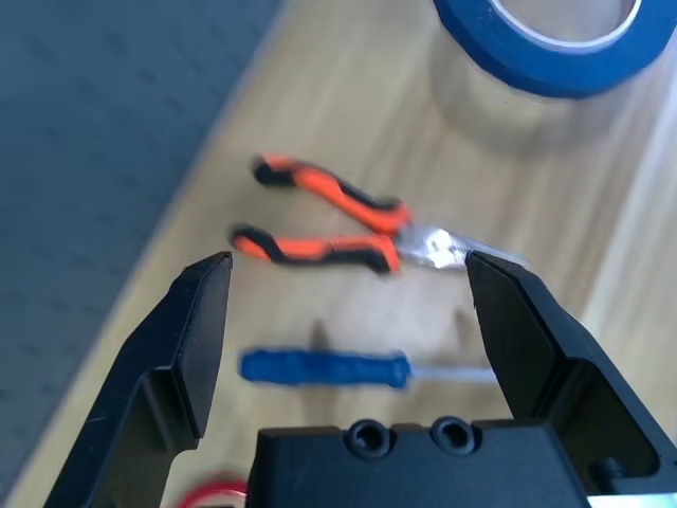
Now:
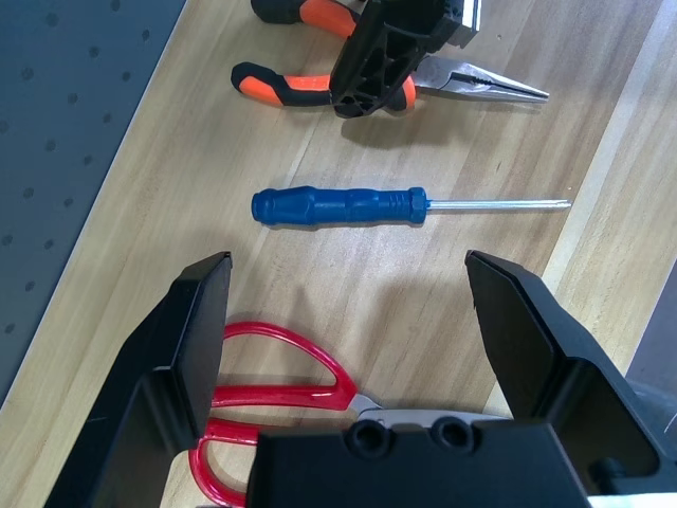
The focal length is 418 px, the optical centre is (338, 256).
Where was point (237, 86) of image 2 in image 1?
[232, 242]
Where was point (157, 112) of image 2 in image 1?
[157, 266]
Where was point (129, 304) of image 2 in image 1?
hidden
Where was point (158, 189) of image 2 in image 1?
hidden
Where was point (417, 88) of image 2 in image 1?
[399, 255]
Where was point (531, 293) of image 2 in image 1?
on the gripper
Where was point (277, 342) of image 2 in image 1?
out of view
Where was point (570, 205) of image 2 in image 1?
hidden
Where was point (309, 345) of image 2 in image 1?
out of view
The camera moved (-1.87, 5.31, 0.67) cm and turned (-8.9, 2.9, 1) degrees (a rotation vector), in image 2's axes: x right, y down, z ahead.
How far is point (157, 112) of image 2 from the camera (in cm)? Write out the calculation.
Match in image 1: (157, 266)
Lens distortion: small
Without the rotation = (157, 266) rotated by (8.9, -2.9, -1) degrees = (129, 204)
Disparity in y = 204 − 112 = 92 px
Pixels from centre = 204 − 256 = -52 px
Depth = (focal length × move down − pixels from centre × move ahead) / disparity = (418 × 5.31 − (-52) × 0.67) / 92 = (2219.58 − (-34.84)) / 92 = 2254.42 / 92 = 24.5 cm
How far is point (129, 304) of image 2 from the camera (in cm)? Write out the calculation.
Match in image 1: hidden, so can't triangulate
Depth by eye ≈ 24.0 cm
